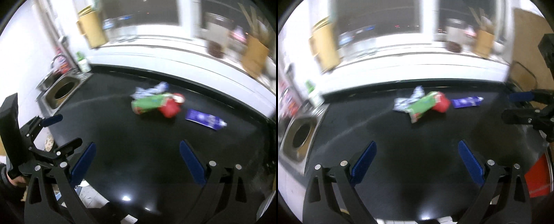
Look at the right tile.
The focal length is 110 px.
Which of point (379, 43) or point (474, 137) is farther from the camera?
point (379, 43)

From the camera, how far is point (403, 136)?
32.2 centimetres

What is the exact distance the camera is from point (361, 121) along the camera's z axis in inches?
14.33

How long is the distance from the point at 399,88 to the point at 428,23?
344mm

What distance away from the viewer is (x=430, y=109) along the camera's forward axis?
39.7 cm

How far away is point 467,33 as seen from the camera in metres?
0.35

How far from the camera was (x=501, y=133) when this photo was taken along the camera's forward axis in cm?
30.5

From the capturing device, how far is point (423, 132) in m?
0.33

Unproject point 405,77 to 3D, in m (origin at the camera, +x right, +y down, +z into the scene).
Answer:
(-0.049, -0.157, 0.470)

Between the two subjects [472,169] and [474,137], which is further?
[474,137]

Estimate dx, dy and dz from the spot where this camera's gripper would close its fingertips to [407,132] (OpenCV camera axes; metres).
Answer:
(-0.027, 0.031, 0.199)

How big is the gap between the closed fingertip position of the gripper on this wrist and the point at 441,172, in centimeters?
18.0

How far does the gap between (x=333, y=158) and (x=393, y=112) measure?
0.952 ft

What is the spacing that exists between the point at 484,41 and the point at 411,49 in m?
0.35

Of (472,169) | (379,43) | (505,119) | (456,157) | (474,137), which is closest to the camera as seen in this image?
(472,169)

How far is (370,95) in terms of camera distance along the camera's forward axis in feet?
1.54

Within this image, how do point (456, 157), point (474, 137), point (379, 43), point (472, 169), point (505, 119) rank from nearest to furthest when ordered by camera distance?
point (472, 169) < point (456, 157) < point (474, 137) < point (505, 119) < point (379, 43)

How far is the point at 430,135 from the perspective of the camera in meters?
0.32

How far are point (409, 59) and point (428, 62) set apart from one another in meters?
0.08

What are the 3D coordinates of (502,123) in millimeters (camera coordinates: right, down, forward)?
(361, 49, 336)

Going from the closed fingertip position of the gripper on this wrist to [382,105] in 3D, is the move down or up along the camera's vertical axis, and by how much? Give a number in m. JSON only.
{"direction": "up", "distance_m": 0.063}

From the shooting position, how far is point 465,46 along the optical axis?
40.5 cm

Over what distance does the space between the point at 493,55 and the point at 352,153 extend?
76.4 centimetres

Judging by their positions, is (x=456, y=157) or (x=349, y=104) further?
(x=349, y=104)

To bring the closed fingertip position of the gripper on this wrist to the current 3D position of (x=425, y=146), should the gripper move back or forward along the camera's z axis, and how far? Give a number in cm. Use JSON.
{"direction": "forward", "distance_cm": 16.7}

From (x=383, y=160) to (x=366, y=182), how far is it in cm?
8.8

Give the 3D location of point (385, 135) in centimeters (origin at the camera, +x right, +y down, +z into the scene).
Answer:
(-9.8, 7.5, 32.4)
